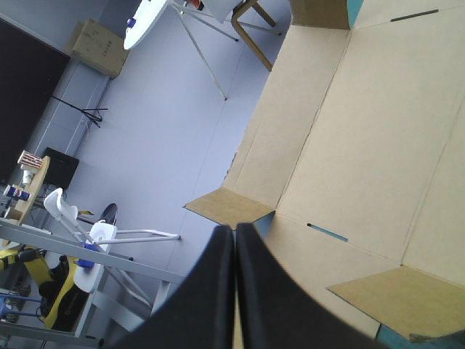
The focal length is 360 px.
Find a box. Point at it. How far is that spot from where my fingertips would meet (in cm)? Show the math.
Where the fingertips would meet: pixel (234, 250), depth ≈ 12.0 cm
Box: pixel (92, 43), depth ≈ 589.7 cm
Forward = object depth - fingertip depth = 589.7 - 12.0 = 577.7 cm
Right of the fingertips ≈ -223.7 cm
Down from the fingertips ≈ -186.3 cm
Distance = √(forward² + right² + down²) = √(577.7² + (-223.7)² + (-186.3)²) = 646.9 cm
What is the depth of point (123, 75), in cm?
562.8
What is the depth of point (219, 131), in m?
2.62
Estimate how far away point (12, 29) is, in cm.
542.5
